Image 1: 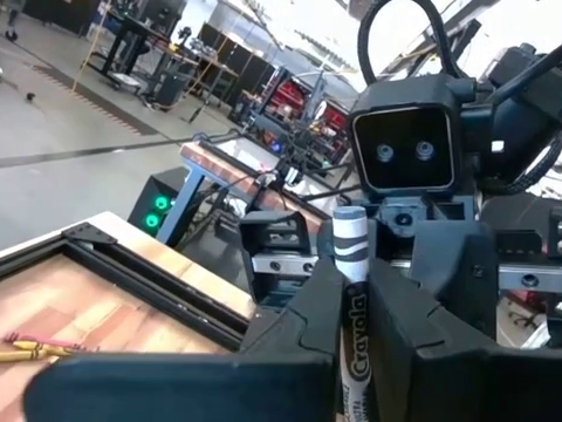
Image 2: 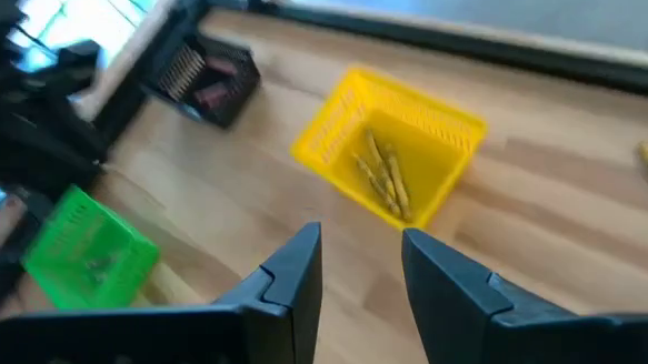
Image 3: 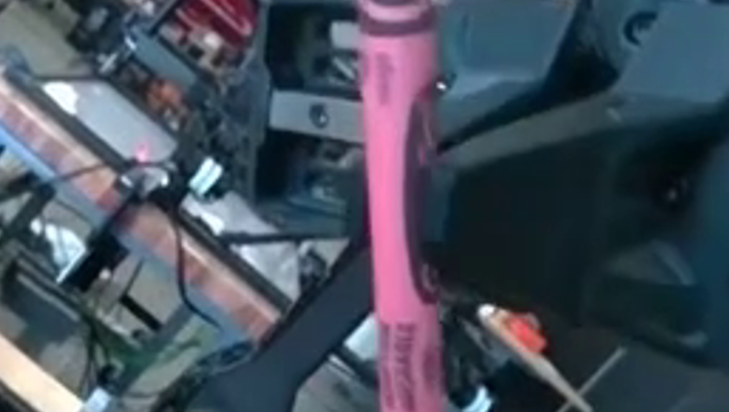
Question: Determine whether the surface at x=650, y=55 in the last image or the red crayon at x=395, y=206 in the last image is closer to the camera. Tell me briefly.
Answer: Closer: the red crayon at x=395, y=206 in the last image

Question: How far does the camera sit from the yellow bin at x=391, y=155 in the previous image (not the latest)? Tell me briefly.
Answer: I'd say 1.2 feet.

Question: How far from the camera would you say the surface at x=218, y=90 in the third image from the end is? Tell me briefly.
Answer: 18.9 feet.

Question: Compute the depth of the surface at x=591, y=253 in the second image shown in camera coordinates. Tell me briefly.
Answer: It's 0.9 feet away.

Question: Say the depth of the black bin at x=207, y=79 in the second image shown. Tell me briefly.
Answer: I'd say 1.8 feet.

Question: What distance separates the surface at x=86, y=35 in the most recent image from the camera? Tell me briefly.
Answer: About 18.1 feet.

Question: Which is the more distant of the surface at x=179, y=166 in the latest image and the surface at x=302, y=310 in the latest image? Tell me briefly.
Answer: The surface at x=179, y=166 in the latest image, I'd say.

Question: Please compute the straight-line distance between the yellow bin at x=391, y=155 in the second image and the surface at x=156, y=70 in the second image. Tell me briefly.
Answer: About 1.2 feet apart.

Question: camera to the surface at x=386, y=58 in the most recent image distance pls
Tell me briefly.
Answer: Looks like 0.4 feet.

